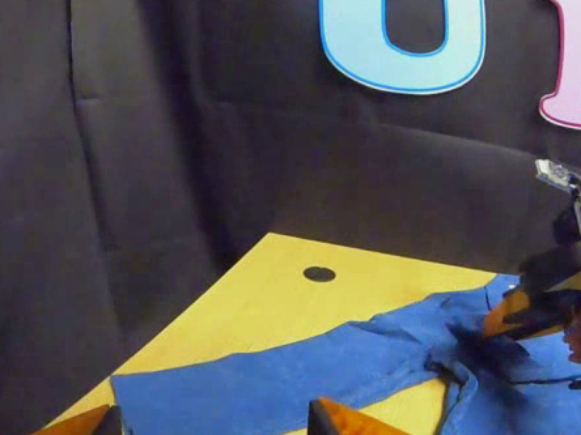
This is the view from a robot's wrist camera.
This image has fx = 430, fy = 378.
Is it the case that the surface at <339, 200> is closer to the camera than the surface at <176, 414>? no
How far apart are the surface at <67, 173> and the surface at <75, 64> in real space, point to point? approx. 10 inches
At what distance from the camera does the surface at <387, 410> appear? approx. 15 inches
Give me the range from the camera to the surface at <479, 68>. approx. 24 inches
